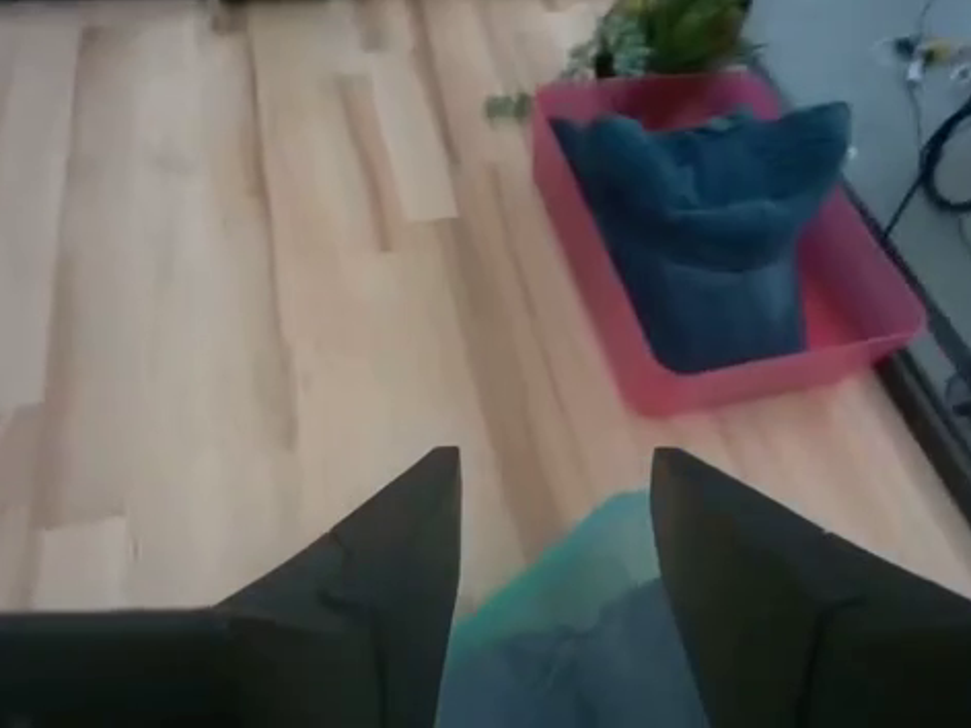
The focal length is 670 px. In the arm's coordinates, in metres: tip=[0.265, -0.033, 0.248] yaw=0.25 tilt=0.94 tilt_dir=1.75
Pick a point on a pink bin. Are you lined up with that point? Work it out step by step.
Pink bin: pixel (860, 299)
Spot straight below the gripper: (483, 668)
Error right in the picture ~ 0.261 m
Error up in the picture ~ 0.244 m
Picture right, in the arm's axes = (cos(yaw), sin(yaw)) = (cos(0.25), sin(0.25)) = (0.969, 0.247)
Picture up, in the arm's axes = (-sin(yaw), cos(yaw)) = (-0.247, 0.969)
Move = error right * picture right + error up * picture up = 0.261 * (0.969, 0.247) + 0.244 * (-0.247, 0.969) = (0.193, 0.301) m
Target = tip + move = (0.265, -0.033) + (0.193, 0.301) = (0.458, 0.268) m
Length of the move = sqrt(0.193**2 + 0.301**2) = 0.358 m
Lined up (within 0.02 m)? 0.358 >= 0.02, so no
